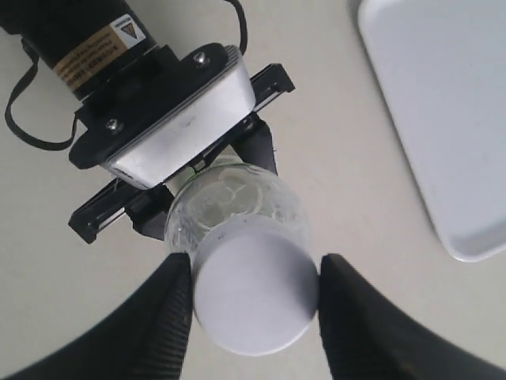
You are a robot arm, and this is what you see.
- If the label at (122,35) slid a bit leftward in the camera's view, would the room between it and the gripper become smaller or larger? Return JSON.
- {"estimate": "larger"}
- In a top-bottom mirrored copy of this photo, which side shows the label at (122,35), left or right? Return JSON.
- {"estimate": "left"}
